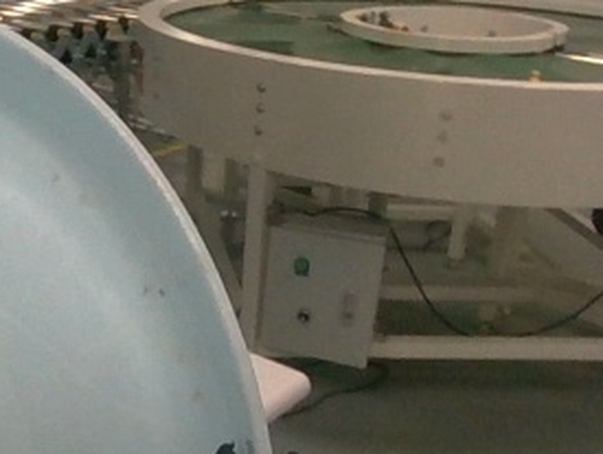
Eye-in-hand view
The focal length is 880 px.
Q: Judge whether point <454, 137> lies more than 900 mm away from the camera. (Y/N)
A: Y.
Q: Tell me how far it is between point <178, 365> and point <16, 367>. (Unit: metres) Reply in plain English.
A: The distance from point <178, 365> to point <16, 367> is 0.027 m.
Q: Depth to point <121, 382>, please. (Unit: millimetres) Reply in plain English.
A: Point <121, 382> is at a depth of 105 mm.
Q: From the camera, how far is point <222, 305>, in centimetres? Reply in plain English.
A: In this image, the depth of point <222, 305> is roughly 10.3 cm.
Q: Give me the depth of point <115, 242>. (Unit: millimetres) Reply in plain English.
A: Point <115, 242> has a depth from the camera of 110 mm.
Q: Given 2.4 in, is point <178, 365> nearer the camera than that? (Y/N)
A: N.
